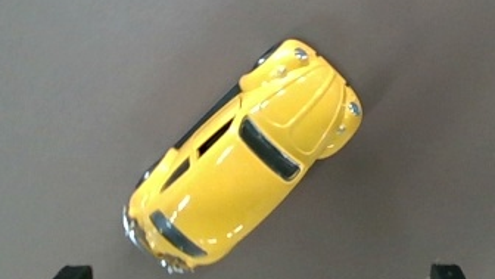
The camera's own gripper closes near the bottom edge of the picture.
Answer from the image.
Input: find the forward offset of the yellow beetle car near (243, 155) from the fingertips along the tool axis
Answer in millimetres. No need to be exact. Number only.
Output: 42
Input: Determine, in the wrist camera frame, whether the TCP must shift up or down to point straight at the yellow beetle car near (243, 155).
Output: up
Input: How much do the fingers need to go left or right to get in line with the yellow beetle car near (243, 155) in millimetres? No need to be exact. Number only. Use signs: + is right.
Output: -10
